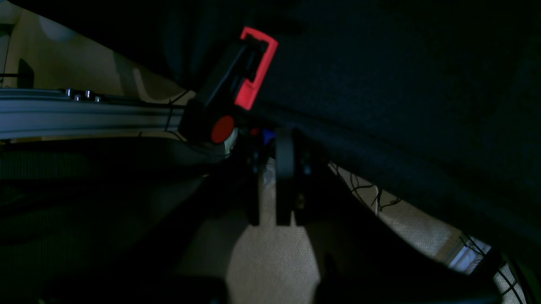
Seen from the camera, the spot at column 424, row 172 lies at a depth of 13.5 cm.
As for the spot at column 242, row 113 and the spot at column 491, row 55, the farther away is the spot at column 242, row 113.
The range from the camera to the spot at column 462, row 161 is 12.5 cm.
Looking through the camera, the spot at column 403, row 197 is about 14.5 cm away.
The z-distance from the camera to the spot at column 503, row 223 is 12.3 cm.
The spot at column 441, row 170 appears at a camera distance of 13.1 cm.
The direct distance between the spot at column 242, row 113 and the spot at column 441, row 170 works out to 13.7 cm.
